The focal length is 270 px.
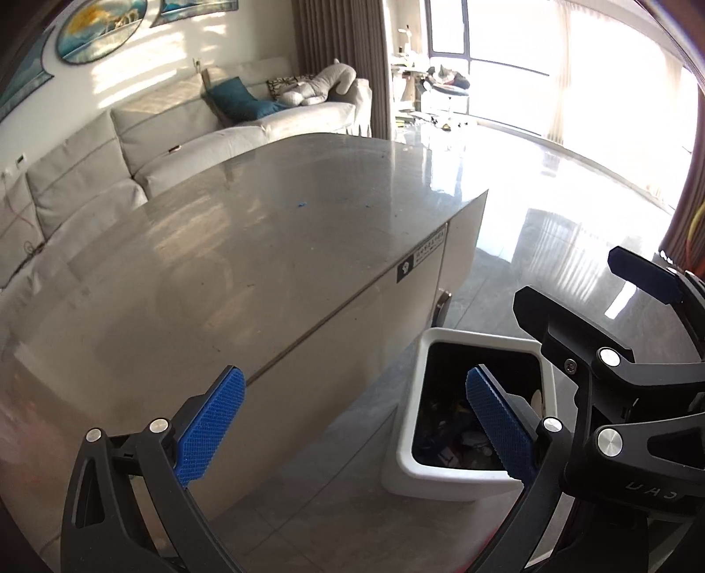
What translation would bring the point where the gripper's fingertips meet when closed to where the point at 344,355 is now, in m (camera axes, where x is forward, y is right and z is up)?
(0.138, -0.009, -0.024)

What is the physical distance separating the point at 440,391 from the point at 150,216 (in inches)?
26.49

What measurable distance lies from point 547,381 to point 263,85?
7.838 ft

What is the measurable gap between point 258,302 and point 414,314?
0.702ft

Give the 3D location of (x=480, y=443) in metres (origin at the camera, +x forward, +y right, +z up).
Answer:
(0.401, 0.227, -0.266)

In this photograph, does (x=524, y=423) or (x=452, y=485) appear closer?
(x=524, y=423)

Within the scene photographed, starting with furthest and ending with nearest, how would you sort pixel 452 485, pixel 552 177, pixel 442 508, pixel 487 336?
pixel 552 177 > pixel 442 508 > pixel 487 336 > pixel 452 485

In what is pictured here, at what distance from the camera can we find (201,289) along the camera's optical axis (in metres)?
0.260

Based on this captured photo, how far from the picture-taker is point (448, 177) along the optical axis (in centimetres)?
42.3

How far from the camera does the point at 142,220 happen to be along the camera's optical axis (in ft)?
1.452

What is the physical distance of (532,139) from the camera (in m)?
2.470

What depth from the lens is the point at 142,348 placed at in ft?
0.682

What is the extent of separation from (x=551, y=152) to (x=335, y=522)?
11.870 feet

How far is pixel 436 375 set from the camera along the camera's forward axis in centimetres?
39.4

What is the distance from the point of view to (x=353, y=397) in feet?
1.140

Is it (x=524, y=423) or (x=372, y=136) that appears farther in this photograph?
(x=372, y=136)

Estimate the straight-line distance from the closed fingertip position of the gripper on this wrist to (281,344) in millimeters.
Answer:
95

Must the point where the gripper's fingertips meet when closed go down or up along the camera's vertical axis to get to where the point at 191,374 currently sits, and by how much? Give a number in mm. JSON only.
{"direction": "down", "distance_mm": 30}

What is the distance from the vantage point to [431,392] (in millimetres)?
432

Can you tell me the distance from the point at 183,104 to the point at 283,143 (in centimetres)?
137.8

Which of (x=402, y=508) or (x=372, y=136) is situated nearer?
(x=402, y=508)

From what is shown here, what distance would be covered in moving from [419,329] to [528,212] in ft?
3.882

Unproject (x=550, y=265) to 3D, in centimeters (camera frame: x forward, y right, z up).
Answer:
(85.6, 76.5, 11.8)

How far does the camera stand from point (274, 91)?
1586 millimetres

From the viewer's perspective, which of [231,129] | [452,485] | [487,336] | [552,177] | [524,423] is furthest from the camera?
[552,177]

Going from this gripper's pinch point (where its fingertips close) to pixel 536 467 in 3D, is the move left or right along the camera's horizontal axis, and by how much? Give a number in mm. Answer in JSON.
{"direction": "right", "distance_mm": 50}

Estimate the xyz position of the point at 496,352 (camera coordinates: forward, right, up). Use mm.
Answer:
(330, 194, -77)
